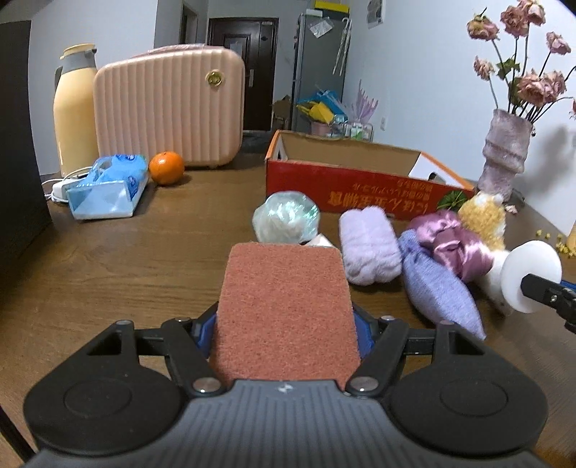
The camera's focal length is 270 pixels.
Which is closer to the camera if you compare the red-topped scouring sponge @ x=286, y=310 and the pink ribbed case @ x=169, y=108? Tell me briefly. The red-topped scouring sponge, it seems.
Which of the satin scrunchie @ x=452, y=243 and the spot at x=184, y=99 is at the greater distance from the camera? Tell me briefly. I think the spot at x=184, y=99.
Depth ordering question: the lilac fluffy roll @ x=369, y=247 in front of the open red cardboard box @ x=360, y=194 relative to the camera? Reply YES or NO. YES
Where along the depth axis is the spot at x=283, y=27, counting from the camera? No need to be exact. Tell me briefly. The camera is 3536 mm from the spot at x=283, y=27.
